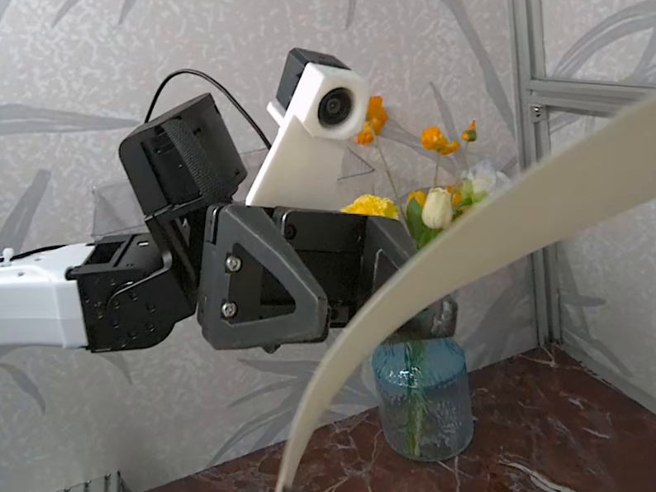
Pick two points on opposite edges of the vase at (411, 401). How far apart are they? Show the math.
True span ≈ 11.6 cm
Opposite edges: (379, 405), (469, 394)
Span in pixels = √((469 - 379)² + (405 - 394)²) = 91 px
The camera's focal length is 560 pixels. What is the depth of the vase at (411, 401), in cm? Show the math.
Distance from the camera = focal length · true span / span in pixels = 560 · 11.6 / 91 = 71.4 cm
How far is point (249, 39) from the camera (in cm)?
74.6
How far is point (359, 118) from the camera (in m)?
0.285
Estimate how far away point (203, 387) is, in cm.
83.8
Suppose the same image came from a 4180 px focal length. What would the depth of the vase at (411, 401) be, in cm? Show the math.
Distance from the camera = focal length · true span / span in pixels = 4180 · 11.6 / 91 = 532.8 cm
